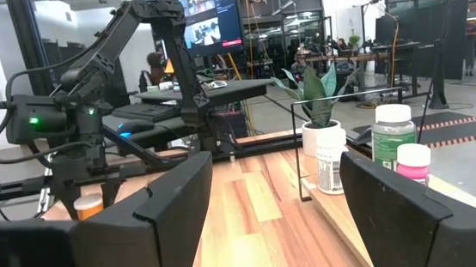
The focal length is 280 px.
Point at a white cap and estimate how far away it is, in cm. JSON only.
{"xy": [412, 152], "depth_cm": 35.5}
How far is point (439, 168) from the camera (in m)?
2.227
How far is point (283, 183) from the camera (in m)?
0.577
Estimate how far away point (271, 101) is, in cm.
446.9
